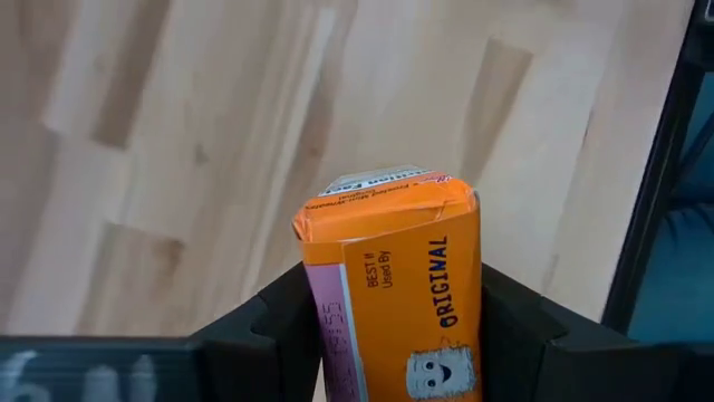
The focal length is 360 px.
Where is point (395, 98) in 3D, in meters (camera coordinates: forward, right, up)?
(0.218, 0.022, 0.063)

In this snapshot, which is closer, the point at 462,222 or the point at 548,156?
the point at 462,222

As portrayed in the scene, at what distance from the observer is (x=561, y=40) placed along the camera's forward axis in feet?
0.76

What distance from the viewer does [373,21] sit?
214 millimetres

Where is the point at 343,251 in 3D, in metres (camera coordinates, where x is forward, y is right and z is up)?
(0.071, -0.003, -0.009)

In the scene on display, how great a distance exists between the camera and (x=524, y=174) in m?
0.23

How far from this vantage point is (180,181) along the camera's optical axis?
0.665 ft

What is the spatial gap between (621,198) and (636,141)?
40 millimetres

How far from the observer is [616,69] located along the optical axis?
9.38 inches

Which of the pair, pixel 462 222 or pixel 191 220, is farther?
pixel 191 220

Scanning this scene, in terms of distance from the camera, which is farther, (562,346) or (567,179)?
(567,179)

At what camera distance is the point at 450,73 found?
8.76 inches

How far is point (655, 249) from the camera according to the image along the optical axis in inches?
9.89

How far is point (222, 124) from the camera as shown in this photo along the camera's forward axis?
8.06 inches

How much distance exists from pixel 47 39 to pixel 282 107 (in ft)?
0.42

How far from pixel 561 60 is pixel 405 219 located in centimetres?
22.4

